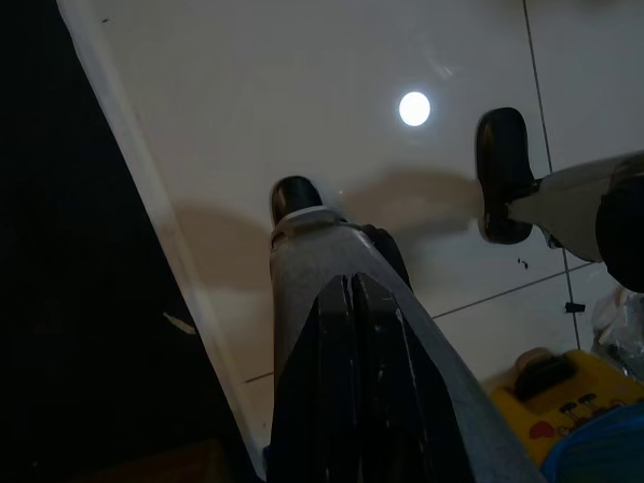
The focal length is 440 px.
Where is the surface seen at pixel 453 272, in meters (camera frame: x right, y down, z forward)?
(0.198, 0.046, 0.659)

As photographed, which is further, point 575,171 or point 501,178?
point 501,178

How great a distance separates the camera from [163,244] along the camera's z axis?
0.585 metres

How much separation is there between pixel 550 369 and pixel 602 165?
40.0cm

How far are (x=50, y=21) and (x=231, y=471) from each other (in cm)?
65.3

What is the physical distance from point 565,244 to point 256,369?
1.439ft

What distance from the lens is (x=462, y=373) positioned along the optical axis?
0.431ft

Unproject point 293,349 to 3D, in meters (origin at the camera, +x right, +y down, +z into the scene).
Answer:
(-0.005, 0.021, 0.083)

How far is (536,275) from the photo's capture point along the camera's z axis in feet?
2.234

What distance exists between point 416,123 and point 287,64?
0.625ft

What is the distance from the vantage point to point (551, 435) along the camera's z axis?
1.894 ft

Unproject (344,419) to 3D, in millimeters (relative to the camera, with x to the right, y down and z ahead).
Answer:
(4, 28, 68)

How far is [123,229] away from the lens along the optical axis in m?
0.576

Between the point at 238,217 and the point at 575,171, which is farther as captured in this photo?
the point at 238,217

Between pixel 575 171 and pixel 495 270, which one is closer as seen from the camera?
pixel 575 171

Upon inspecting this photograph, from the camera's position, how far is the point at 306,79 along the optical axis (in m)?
0.573

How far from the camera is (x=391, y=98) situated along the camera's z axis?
0.593 m

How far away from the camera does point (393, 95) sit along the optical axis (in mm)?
593

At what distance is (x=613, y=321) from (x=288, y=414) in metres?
0.801

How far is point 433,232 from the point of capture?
0.640 m

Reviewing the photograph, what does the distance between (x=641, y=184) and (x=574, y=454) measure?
377 mm
